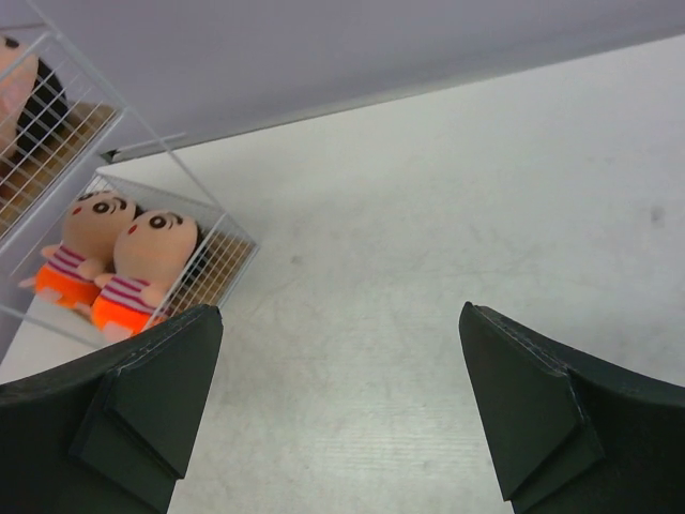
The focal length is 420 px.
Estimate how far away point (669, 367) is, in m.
0.334
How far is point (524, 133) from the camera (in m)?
0.501
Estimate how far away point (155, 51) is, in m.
0.637
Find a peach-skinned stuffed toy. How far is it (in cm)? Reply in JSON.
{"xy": [96, 218], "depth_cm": 55.9}
